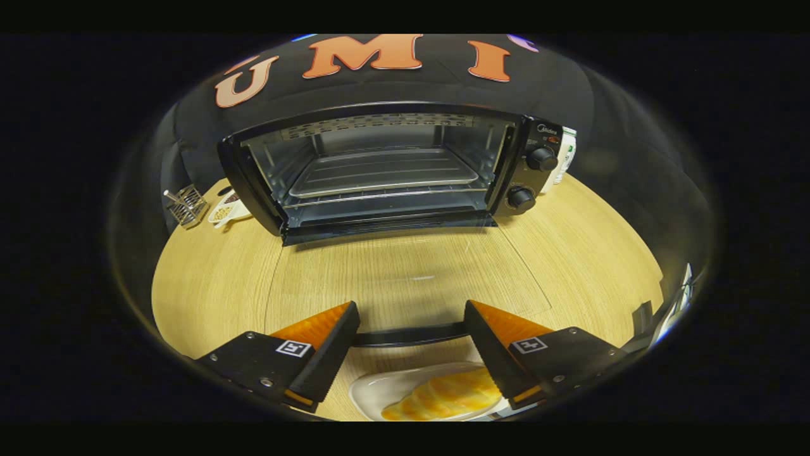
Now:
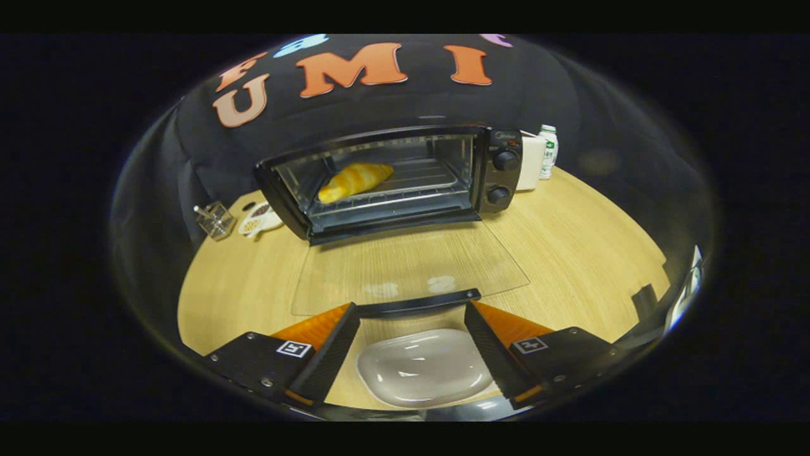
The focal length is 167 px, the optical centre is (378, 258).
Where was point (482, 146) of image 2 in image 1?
[518, 138]
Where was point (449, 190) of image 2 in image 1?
[465, 187]
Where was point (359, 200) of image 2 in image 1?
[349, 192]
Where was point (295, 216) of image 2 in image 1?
[264, 205]
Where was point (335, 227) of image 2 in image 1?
[316, 222]
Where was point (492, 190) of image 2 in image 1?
[516, 192]
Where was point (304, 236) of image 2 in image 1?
[276, 231]
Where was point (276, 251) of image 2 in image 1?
[245, 246]
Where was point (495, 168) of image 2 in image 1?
[527, 165]
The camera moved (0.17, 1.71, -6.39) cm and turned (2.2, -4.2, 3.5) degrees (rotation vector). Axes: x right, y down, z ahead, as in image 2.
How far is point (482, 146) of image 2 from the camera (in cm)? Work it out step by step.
Match in image 1: (518, 138)
Lens distortion: too large to triangulate
Depth ≈ 14.2 cm
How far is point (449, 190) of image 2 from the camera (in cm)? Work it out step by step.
Match in image 1: (465, 187)
Lens distortion: too large to triangulate
Depth ≈ 25.0 cm
